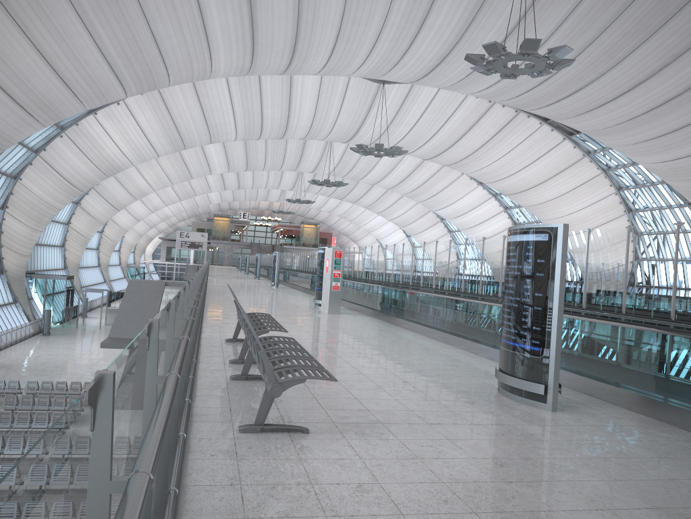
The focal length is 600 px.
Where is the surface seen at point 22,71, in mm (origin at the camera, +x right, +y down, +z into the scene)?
(-12876, -7467, 23863)

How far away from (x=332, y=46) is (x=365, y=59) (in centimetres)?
240

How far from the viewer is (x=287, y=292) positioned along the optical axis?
27221mm

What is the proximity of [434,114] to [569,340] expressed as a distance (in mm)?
39051

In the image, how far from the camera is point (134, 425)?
1.77 metres

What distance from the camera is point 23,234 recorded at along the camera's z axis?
42641 millimetres

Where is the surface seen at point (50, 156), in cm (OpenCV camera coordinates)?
(-1964, -686, 3990)

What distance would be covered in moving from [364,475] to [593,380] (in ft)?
13.8

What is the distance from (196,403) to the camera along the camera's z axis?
17.4 feet

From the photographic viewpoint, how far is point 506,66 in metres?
22.7

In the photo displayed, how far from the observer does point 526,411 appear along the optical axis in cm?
592

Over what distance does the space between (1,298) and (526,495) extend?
145 feet

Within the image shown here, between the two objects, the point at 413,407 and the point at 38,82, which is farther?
the point at 38,82

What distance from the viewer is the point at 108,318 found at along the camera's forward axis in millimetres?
48332

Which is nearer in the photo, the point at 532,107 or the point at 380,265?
the point at 380,265

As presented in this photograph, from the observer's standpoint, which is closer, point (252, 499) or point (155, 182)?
point (252, 499)

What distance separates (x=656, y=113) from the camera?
104 feet

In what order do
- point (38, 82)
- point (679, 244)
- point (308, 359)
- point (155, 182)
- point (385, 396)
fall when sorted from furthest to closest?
point (155, 182) → point (38, 82) → point (679, 244) → point (385, 396) → point (308, 359)

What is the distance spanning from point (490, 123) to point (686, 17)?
756 inches

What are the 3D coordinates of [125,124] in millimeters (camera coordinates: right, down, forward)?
(-14894, -9174, 40578)

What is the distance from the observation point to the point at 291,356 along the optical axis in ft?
17.7

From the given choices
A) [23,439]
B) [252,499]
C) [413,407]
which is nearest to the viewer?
[252,499]

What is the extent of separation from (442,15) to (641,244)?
20843 mm
